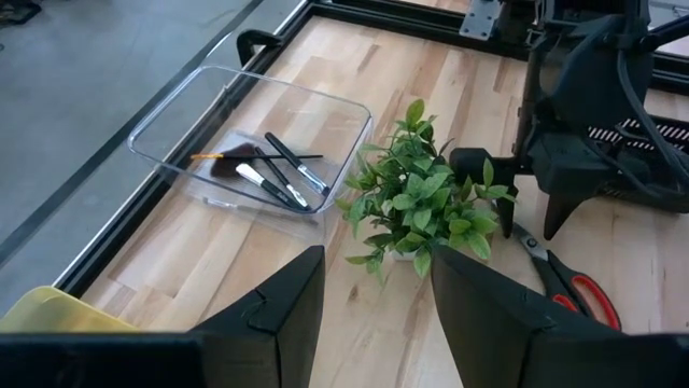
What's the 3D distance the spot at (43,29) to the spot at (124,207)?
Around 2.609 m, point to point.
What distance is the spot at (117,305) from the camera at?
Estimated at 0.375 m.
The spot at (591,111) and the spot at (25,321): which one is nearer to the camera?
Closer: the spot at (591,111)
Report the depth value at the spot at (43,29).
The spot at (43,29) sits about 2.163 m away.
